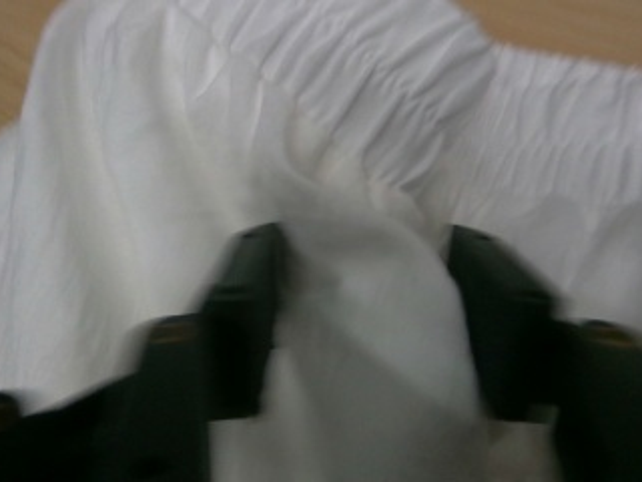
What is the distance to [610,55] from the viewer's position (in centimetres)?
14.4

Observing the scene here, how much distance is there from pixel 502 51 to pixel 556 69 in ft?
0.06

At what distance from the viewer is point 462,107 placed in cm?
12.0

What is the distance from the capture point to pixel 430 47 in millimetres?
128

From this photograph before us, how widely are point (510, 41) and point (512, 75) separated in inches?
1.39

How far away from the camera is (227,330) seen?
0.07 meters

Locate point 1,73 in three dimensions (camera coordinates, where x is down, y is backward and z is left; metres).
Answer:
(-0.073, -0.189, 0.140)

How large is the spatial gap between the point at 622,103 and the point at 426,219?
6.3 centimetres

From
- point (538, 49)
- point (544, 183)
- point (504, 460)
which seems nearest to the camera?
point (504, 460)

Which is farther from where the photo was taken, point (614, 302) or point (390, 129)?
point (390, 129)

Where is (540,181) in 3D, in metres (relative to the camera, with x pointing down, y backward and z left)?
(-0.014, -0.104, -0.053)

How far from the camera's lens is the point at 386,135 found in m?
0.12

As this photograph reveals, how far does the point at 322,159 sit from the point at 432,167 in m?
0.03

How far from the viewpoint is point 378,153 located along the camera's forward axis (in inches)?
4.64

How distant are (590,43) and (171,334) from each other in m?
0.16

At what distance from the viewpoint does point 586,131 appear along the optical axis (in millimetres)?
108

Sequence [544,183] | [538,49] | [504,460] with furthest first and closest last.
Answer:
[538,49] → [544,183] → [504,460]

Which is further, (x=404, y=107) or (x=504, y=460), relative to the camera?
(x=404, y=107)

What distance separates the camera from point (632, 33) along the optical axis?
0.15 m

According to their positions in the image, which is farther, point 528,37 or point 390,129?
point 528,37

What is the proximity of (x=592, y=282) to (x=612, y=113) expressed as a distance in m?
0.05

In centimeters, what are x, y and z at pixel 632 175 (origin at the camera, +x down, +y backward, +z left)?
(-1.5, -9.9, -7.1)

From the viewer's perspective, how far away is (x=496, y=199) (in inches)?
4.18
